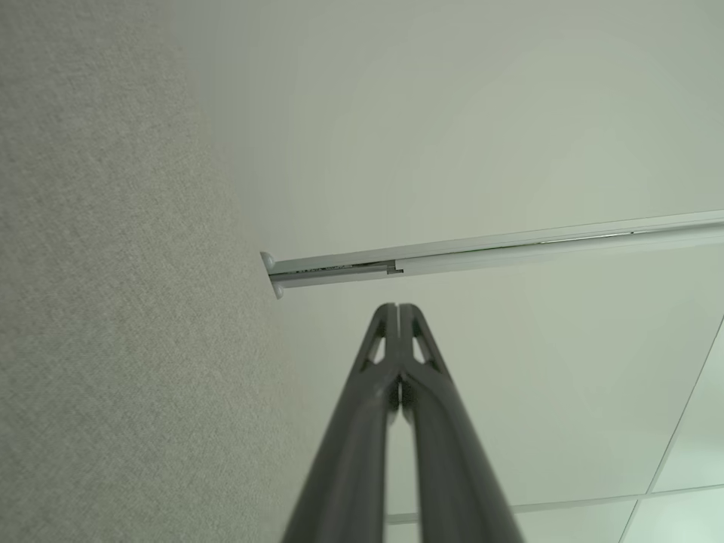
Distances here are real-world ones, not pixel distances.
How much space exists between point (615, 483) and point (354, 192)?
1.171 m

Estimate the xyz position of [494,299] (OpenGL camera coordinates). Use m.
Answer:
(0.280, -0.061, -0.773)

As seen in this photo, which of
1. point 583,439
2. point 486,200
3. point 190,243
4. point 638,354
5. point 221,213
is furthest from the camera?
point 583,439

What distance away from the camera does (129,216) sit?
216 mm

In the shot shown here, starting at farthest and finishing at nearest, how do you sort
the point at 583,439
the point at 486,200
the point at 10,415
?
the point at 583,439
the point at 486,200
the point at 10,415

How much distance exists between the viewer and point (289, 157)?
669 millimetres

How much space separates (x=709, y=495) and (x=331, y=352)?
129.2 cm

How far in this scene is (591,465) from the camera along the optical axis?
1.021 metres

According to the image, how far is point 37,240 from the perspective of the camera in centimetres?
16.3

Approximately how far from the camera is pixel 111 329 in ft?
0.640

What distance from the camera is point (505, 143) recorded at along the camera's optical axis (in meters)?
0.610

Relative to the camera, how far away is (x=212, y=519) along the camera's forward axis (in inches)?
9.96

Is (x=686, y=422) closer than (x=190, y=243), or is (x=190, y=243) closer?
(x=190, y=243)

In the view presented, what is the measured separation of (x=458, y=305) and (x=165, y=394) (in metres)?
0.649

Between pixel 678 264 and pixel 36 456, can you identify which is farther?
pixel 678 264

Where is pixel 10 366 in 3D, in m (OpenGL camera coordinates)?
(-0.130, -0.035, -0.147)

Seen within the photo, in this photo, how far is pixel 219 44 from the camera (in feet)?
1.935

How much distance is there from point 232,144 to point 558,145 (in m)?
0.563

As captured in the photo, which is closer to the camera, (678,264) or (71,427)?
(71,427)

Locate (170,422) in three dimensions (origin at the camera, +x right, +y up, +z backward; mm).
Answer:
(-109, -87, -227)

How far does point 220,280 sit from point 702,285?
2.989 feet

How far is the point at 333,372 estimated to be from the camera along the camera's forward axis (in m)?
0.928

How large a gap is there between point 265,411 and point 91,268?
0.213 metres
